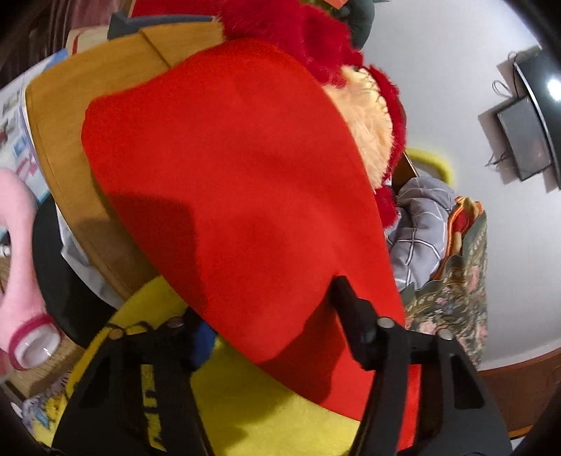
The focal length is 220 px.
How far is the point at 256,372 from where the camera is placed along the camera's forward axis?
0.10 metres

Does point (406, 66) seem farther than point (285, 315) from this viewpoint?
Yes

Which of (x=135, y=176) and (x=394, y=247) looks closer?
(x=135, y=176)

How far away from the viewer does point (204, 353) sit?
0.07m

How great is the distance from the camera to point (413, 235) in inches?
10.85

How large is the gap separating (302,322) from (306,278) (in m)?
0.02

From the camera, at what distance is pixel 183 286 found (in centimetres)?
7.8

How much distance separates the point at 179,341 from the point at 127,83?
0.23 metres

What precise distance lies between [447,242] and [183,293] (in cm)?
39.3

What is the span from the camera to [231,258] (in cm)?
8.6

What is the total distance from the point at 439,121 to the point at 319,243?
1.18 meters

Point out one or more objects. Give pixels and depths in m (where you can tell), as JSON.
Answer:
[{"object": "wooden board", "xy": [87, 104]}, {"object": "yellow cloth", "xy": [246, 402], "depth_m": 0.083}, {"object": "red plush toy", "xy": [332, 52], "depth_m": 0.126}, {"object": "pink plush", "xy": [20, 281]}]

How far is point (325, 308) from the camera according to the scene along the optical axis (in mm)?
101

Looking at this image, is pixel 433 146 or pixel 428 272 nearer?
pixel 428 272

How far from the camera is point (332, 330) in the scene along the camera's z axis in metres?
0.10

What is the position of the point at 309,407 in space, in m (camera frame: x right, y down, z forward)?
(0.017, 0.105, 0.091)

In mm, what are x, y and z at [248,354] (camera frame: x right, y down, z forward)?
(-14, 56, 81)

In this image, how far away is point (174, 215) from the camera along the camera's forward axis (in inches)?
3.15
